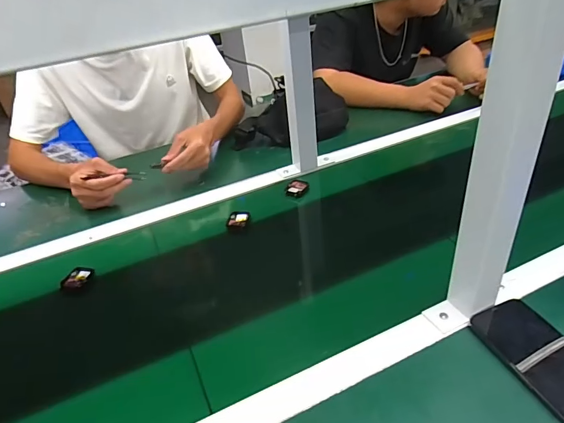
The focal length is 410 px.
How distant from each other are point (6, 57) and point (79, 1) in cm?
4.7

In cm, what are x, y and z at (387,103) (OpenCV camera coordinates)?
(26.1, -26.5, 100.4)

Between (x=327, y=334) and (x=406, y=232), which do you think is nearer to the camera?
(x=327, y=334)

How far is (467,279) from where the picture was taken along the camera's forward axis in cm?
46.3

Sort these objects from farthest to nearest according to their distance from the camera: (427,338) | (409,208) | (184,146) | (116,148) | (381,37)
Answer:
1. (381,37)
2. (116,148)
3. (184,146)
4. (409,208)
5. (427,338)

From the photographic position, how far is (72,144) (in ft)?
5.51

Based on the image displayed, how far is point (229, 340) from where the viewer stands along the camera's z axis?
1.658 ft

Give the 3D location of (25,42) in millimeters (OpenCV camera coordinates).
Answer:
(-132, -87, 209)

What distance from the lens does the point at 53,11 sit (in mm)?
208

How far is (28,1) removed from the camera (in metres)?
0.20

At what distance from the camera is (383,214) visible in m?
0.76

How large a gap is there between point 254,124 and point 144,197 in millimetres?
286

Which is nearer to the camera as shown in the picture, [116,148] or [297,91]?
[297,91]

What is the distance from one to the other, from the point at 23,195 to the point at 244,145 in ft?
1.59

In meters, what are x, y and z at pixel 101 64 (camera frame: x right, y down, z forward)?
(-0.387, -0.314, 0.874)

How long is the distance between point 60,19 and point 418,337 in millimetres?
452

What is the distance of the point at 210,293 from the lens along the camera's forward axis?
104.9cm

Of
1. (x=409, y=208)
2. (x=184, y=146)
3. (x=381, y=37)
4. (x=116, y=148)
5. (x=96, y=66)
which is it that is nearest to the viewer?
(x=409, y=208)

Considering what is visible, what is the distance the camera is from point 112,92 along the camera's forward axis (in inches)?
36.37

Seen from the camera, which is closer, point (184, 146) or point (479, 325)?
point (479, 325)

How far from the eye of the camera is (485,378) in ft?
1.39

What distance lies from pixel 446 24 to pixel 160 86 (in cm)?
79.3

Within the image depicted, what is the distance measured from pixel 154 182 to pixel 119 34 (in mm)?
631
